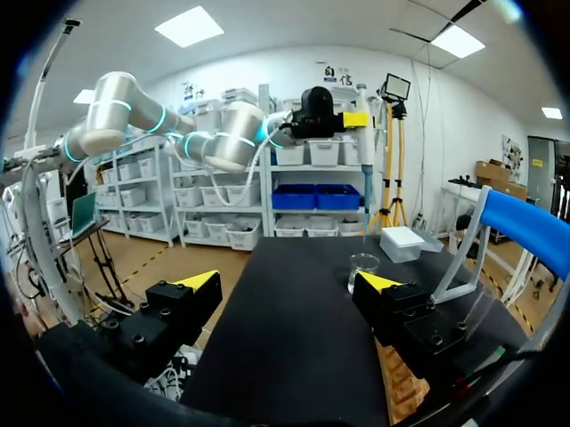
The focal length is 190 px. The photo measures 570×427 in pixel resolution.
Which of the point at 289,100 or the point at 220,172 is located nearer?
the point at 289,100

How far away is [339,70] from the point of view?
6.113 ft

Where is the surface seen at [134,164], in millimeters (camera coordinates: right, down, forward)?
(-2373, -670, 2094)

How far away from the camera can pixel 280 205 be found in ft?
5.967

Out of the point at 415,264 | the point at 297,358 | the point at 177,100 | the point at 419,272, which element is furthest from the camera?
the point at 177,100

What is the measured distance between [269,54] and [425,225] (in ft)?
10.682

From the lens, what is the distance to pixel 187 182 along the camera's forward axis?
2.380 metres

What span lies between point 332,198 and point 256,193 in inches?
32.57

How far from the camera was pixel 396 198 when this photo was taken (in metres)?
1.791

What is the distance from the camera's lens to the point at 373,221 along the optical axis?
5.586 feet

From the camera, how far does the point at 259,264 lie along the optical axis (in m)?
0.524

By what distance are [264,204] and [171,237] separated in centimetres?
142.4

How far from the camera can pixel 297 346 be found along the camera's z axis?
0.260m

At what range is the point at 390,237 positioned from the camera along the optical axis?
0.511 meters

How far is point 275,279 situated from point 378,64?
9.082 ft

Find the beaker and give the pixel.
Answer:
[362,268]

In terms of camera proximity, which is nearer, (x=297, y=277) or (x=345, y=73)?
(x=297, y=277)

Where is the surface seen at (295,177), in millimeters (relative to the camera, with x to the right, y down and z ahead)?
(77, -376, 2306)
